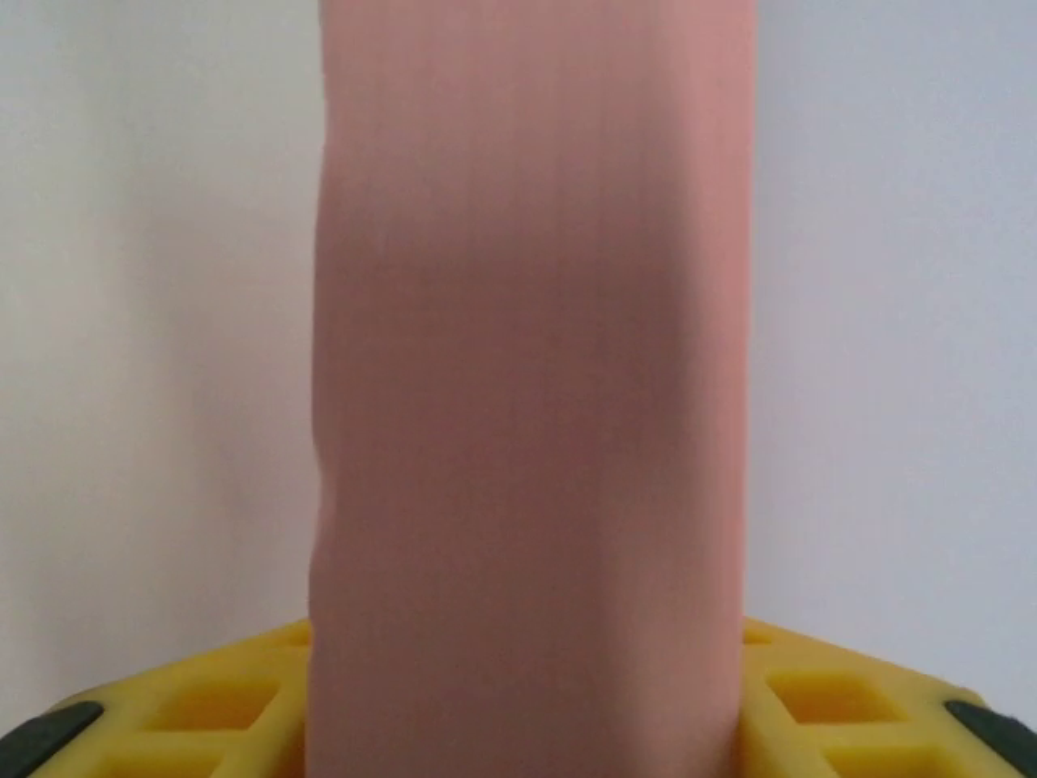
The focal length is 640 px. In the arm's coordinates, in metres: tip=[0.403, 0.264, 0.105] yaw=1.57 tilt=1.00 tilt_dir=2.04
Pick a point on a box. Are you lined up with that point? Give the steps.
Box: at (535, 373)
Going straight down, the gripper lands at: (215, 529)
Gap right in the image ≈ -0.028 m (as if seen from straight overhead; perspective puts the point's pixel right of the landing spot)
Gap up in the image ≈ 0.039 m
Image right, in the arm's axes = (cos(yaw), sin(yaw)) = (cos(1.57), sin(1.57)) = (0.001, 1.000)
Image up, in the arm's axes = (-sin(yaw), cos(yaw)) = (-1.000, 0.001)
Move = gap right · image right + gap up · image up = -0.028 · (0.001, 1.000) + 0.039 · (-1.000, 0.001) = (-0.039, -0.028) m
New position = tip + move = (0.403, 0.264) + (-0.039, -0.028) = (0.364, 0.236) m
Length of the move = √((-0.039)² + (-0.028)²) = 0.048 m
Lined up (within 0.02 m)? 0.048 ≥ 0.02, so no
